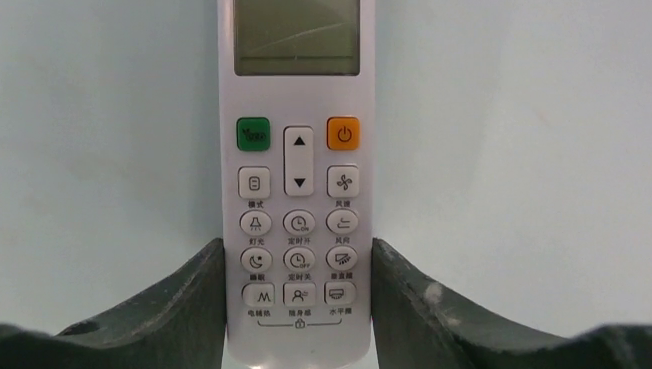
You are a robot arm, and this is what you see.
Which one is closer to the lens, the surface at 571,237 or the white remote control @ 298,108, in this image? Answer in JSON.
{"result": "white remote control @ 298,108"}
hey which is further back, the surface at 236,108 or the surface at 472,341
Answer in JSON.
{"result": "surface at 236,108"}
What distance is the surface at 360,96 from the camera at, in millimeters? Answer in JSON.
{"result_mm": 118}
Tell me the distance from the viewpoint to the surface at 169,249. Report lengths in millimeters. Answer in JSON.
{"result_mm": 146}
How far from the camera would you say the surface at 29,232 is, in millimeters? Answer in JSON.
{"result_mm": 138}
What is the distance between the white remote control @ 298,108 and the surface at 571,237, measured point to point, in millimeters? Answer in JSON.
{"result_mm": 120}
